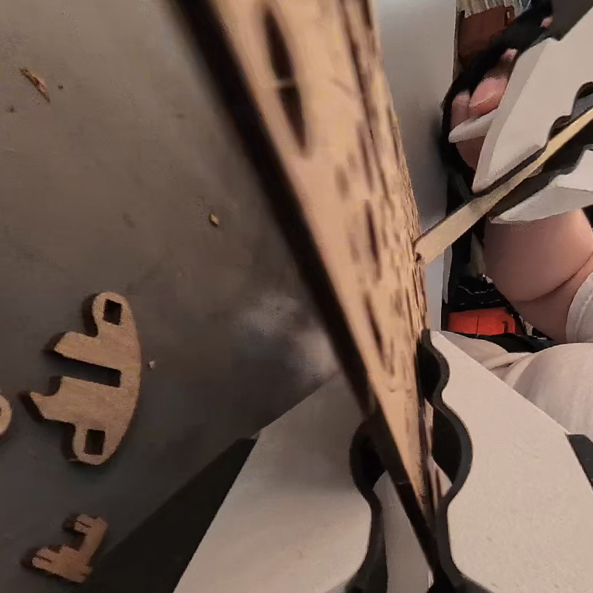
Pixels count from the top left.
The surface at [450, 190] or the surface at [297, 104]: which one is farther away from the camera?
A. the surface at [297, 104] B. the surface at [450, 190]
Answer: B. the surface at [450, 190]
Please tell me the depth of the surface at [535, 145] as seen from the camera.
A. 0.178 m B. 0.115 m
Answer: A. 0.178 m
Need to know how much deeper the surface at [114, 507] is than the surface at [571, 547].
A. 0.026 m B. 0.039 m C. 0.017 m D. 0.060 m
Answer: B. 0.039 m
